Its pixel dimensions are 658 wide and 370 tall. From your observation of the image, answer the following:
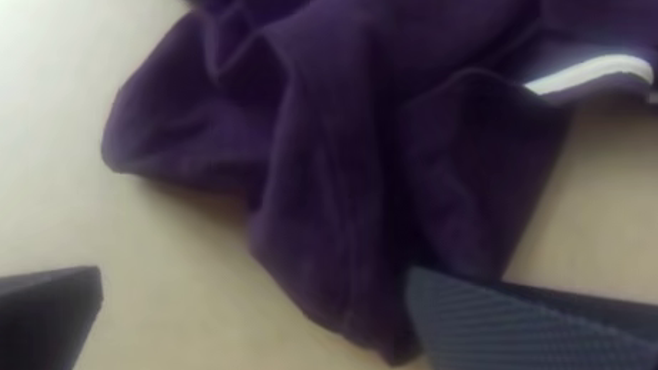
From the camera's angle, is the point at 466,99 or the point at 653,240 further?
the point at 653,240

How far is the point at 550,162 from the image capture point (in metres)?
0.203

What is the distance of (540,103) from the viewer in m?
0.189

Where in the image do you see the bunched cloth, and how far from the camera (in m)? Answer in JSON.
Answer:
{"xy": [344, 157], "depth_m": 0.156}

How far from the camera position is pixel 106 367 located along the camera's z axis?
0.582ft

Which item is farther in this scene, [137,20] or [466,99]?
[137,20]

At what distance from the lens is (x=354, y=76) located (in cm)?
15.7

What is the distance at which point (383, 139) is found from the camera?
16.3 cm

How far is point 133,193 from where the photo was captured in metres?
0.195

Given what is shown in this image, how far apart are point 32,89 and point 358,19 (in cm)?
16.0

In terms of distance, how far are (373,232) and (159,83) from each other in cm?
10.1

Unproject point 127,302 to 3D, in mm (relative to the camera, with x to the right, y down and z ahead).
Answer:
(-81, 49, 185)

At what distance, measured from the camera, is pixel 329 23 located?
0.526 feet

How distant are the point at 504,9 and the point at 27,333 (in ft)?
0.664

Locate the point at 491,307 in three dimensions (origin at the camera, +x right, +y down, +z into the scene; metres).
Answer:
(0.028, 0.021, 0.078)

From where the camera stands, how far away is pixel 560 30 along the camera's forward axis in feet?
0.646

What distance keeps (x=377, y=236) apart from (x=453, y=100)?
0.057 meters

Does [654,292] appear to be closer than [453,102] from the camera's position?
No
